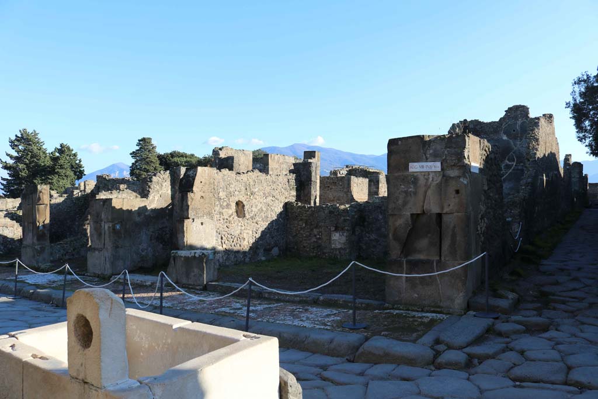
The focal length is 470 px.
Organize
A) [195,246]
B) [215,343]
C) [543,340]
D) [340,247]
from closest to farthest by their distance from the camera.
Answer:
1. [215,343]
2. [543,340]
3. [195,246]
4. [340,247]

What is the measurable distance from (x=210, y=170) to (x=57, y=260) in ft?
21.1

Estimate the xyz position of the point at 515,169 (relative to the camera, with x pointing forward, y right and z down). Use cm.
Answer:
(1369, 627, -88)

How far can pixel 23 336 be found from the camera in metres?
3.28

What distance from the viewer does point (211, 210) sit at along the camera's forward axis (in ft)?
35.5

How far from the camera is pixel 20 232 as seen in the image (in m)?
16.8

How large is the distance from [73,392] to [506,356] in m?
4.02

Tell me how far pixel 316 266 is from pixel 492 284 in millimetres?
5161

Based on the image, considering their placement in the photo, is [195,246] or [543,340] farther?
[195,246]

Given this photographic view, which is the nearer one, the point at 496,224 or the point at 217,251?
the point at 496,224

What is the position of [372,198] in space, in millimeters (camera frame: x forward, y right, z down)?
(13320, 2078, -16)

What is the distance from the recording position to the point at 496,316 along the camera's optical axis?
5984mm

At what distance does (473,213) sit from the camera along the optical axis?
6684mm

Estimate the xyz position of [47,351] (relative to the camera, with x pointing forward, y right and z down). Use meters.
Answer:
(3.41, -1.81, 1.09)

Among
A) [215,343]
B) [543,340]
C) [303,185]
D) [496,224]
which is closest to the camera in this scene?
[215,343]

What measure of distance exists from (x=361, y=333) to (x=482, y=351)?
1367 millimetres

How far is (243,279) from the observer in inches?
387

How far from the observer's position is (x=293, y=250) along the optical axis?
13828mm

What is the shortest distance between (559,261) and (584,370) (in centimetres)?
562

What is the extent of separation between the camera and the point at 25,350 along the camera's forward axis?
293cm

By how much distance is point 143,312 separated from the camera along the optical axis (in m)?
3.78

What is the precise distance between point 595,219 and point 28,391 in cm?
1785
